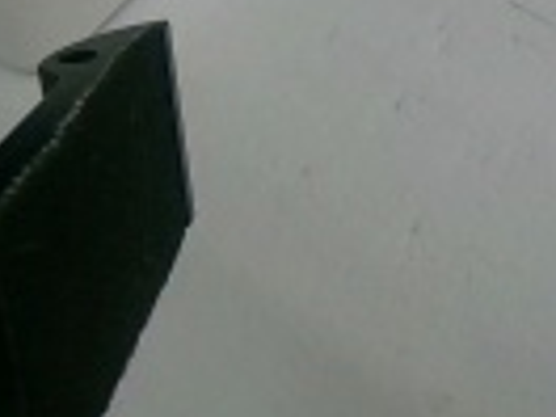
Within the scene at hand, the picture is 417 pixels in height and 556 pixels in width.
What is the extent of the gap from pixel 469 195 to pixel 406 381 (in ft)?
0.146

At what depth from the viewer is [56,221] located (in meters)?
0.087

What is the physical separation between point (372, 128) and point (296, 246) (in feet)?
0.112

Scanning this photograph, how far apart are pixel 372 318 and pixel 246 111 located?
61 millimetres

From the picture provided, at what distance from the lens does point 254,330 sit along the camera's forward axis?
196 millimetres

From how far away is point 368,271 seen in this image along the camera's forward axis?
19.8 centimetres

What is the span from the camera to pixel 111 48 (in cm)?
10.3

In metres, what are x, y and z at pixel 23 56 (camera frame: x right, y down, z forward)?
(-0.059, -0.037, 0.229)

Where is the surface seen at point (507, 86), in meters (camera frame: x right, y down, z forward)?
(0.056, -0.030, 0.216)

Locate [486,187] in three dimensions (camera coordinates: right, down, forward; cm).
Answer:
(4.7, -0.5, 20.4)

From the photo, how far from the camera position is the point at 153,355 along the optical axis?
0.197m

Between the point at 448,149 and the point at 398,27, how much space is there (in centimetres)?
3.9

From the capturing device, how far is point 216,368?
193 millimetres

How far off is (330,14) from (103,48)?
13.8cm

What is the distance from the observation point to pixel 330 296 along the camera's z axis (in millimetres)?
197

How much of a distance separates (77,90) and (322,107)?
130 millimetres

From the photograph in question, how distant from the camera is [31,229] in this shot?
0.083 metres

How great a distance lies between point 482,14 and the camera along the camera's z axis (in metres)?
0.227
